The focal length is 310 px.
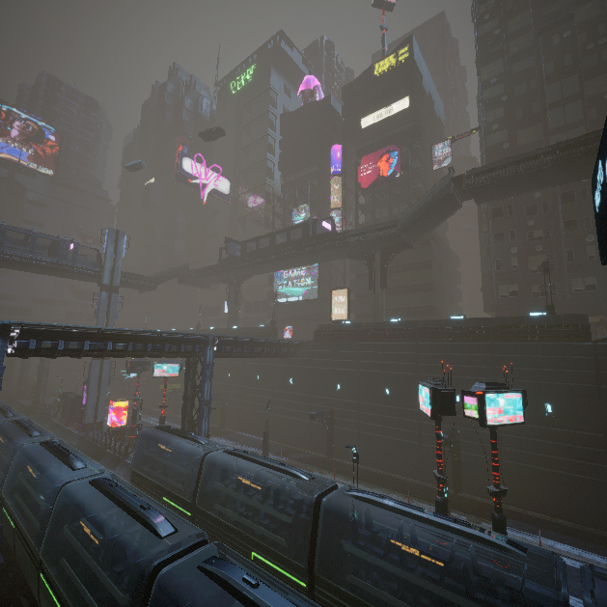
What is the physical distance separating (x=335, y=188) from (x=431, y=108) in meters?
19.8

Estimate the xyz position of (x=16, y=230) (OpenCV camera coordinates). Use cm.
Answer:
(-3354, -859, 3597)

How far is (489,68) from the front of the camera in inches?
1470

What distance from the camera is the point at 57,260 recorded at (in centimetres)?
3876

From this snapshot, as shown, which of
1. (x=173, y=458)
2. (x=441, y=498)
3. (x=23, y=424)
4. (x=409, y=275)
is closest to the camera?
(x=441, y=498)

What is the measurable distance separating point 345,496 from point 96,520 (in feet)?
33.7

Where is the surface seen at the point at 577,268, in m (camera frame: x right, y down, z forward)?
(26.09, -3.32, 29.54)

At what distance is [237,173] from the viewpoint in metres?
75.1

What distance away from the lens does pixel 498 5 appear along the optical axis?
3760cm

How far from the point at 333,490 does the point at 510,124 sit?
137ft

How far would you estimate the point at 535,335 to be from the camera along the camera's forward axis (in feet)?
77.4

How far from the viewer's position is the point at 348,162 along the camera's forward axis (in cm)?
5830

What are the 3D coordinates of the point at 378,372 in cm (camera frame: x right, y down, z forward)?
(739, 683, 3040)

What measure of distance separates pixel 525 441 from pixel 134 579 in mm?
25338

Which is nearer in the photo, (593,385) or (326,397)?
(593,385)

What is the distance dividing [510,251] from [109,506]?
39474mm

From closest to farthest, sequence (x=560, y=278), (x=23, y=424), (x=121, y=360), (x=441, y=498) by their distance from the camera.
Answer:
(x=441, y=498) < (x=23, y=424) < (x=560, y=278) < (x=121, y=360)

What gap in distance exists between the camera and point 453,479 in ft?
82.2

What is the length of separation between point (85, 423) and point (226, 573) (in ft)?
135

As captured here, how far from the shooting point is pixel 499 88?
3643 centimetres

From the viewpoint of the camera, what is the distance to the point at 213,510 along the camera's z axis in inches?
722

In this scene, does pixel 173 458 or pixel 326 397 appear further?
pixel 326 397

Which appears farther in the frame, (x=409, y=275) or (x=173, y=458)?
(x=409, y=275)
